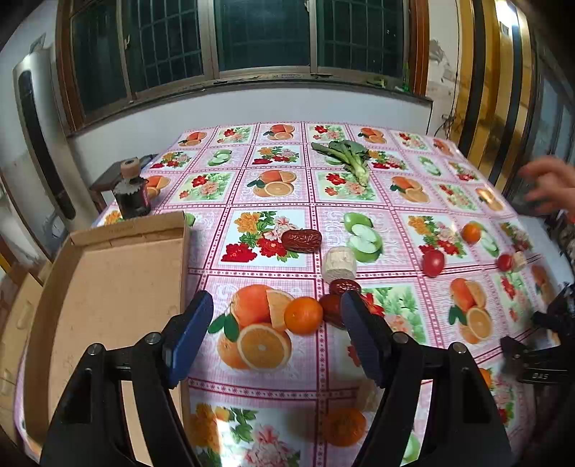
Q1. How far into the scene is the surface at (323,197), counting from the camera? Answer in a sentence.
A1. The depth is 32.8 cm.

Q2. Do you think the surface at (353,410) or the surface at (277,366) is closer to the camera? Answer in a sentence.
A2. Pretty sure it's the surface at (353,410).

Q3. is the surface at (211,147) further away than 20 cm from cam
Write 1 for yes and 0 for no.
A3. 1

